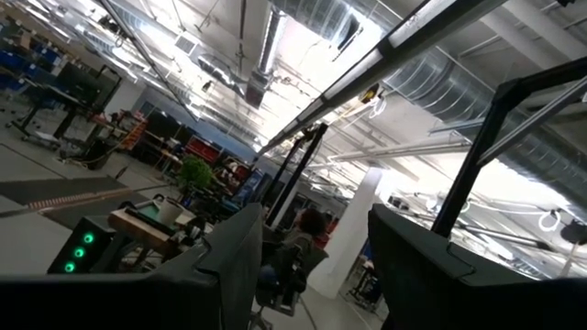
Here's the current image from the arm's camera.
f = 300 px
Prompt: What's farther from the viewpoint: point (27, 228) or point (61, 80)?
Response: point (61, 80)

Prompt: Is point (396, 225) nearer than 0.03 metres to the camera or not? Yes or no?
Response: no

Prompt: Distance of point (460, 150) from the lens (metres)?
Response: 3.32 metres

Prompt: camera to point (117, 108) distance pls
Give it in metres.
Response: 5.56 metres

Prompt: How far does point (152, 98) lie from the point of view of this shot (metres)?
Response: 5.72 metres

Prompt: What depth would a depth sensor at the camera report for point (175, 71) (metres)?
Response: 5.61 metres

